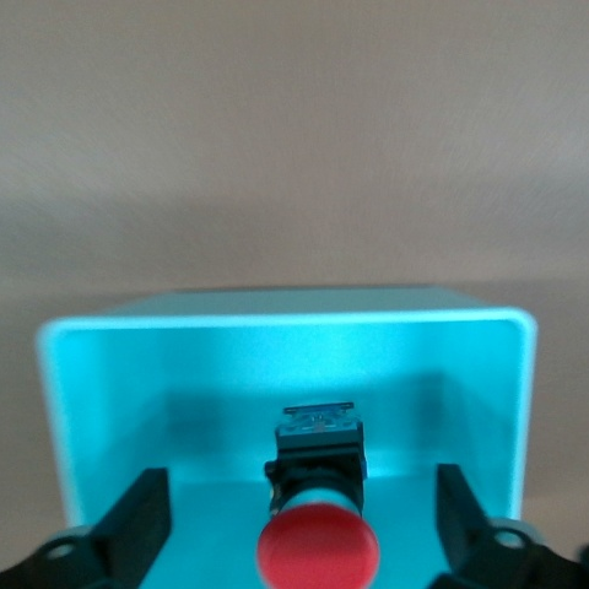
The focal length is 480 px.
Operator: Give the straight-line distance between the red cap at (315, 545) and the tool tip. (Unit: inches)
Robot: 1.0 in
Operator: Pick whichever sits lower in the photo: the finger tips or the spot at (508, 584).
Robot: The spot at (508, 584)
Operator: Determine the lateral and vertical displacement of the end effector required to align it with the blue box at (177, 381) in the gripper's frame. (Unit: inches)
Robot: Left 2.4 in, up 0.8 in
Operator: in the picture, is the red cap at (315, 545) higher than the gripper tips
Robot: No
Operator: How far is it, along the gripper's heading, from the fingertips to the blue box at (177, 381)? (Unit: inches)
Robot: 2.1 in
